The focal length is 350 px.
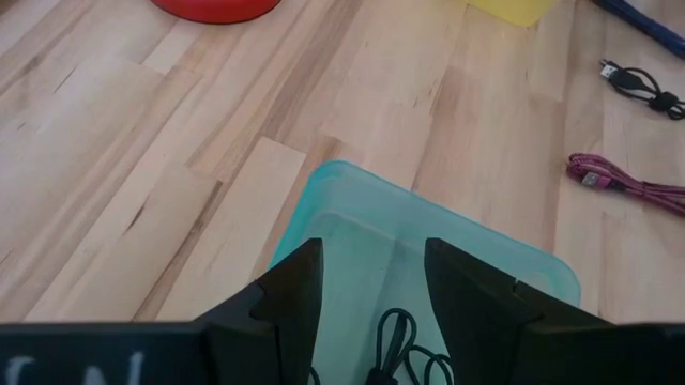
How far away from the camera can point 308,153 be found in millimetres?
293

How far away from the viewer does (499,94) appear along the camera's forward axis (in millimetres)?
365

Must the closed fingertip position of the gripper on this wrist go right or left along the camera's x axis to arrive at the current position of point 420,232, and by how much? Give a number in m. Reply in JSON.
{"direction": "right", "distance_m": 0.047}

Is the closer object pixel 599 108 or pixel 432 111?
pixel 432 111

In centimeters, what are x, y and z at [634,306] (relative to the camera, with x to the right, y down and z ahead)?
(25.3, 9.7, 30.1)

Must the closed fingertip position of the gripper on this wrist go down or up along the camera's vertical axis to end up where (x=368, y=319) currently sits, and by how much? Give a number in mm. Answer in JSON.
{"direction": "down", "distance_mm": 70}

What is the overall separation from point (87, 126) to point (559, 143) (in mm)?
429

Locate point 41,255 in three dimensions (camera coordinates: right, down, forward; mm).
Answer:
(-199, 38, 224)

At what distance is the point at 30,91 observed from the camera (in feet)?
0.866

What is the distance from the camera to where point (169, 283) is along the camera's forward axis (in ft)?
0.765

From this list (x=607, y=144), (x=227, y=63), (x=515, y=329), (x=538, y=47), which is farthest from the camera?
(x=538, y=47)

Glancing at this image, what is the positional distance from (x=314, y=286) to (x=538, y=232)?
28.8 cm

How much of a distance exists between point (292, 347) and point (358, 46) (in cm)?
33.6

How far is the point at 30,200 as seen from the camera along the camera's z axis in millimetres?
235

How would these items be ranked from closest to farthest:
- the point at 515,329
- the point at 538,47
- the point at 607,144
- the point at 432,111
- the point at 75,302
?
the point at 515,329
the point at 75,302
the point at 432,111
the point at 607,144
the point at 538,47

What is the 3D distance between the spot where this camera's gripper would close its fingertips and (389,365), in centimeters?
15.8

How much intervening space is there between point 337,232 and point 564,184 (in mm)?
233

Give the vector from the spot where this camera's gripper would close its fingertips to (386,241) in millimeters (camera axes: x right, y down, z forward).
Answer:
(23, 17, 167)

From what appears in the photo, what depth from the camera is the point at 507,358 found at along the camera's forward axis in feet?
0.207

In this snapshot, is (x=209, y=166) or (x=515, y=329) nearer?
(x=515, y=329)

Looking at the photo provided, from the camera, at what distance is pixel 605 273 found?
308 millimetres

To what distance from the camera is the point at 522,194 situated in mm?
322

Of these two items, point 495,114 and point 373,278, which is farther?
point 495,114

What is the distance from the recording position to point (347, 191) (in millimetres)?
254

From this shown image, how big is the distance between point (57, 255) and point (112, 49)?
0.580ft

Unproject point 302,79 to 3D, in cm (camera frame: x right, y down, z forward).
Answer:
(-4.0, -10.8, 32.0)

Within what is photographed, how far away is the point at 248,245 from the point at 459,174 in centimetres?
19.4
